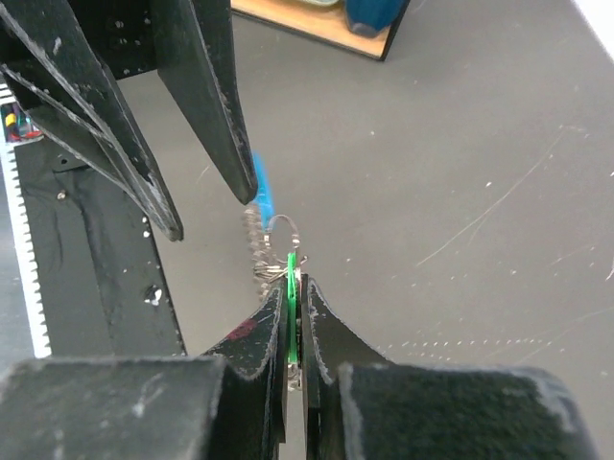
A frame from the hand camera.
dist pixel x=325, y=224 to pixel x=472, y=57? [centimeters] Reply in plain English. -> Going straight from pixel x=325, y=224 to pixel x=472, y=57 covers 34.2 centimeters.
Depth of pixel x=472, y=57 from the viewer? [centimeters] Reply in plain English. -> Relative to the camera, pixel x=472, y=57 sits at a depth of 53.6 centimeters.
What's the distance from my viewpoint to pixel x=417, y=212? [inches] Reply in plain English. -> Pixel x=417, y=212 sits 17.7 inches from the camera.
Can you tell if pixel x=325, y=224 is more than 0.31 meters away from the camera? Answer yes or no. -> yes
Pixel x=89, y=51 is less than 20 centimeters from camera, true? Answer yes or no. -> yes
